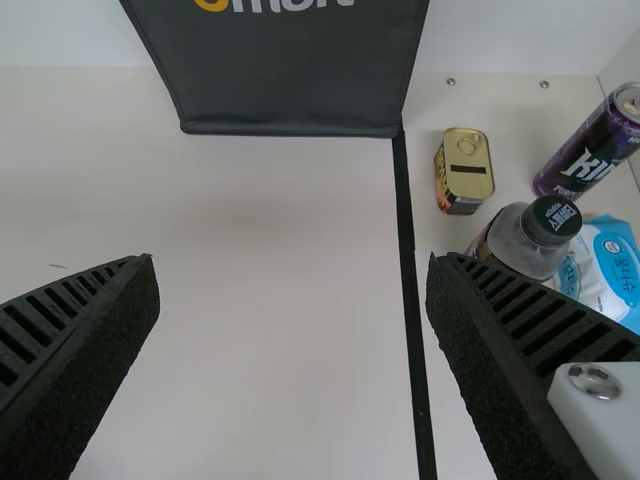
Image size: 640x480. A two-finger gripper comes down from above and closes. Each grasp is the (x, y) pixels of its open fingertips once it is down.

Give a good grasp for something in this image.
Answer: [[428, 191], [494, 201]]

